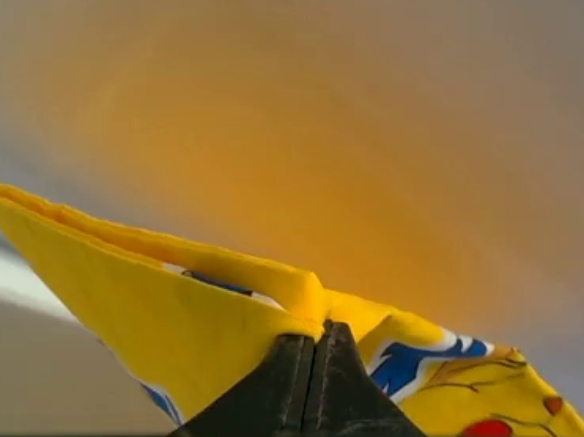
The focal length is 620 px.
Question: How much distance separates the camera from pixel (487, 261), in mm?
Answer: approx. 527 mm

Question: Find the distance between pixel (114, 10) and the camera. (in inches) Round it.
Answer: approx. 14 in

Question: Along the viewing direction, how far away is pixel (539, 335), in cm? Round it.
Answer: approx. 63 cm

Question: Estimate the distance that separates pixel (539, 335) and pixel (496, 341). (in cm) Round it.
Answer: approx. 5 cm

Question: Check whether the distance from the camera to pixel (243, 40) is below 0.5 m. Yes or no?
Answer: yes

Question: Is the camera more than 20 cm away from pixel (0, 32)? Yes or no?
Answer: yes

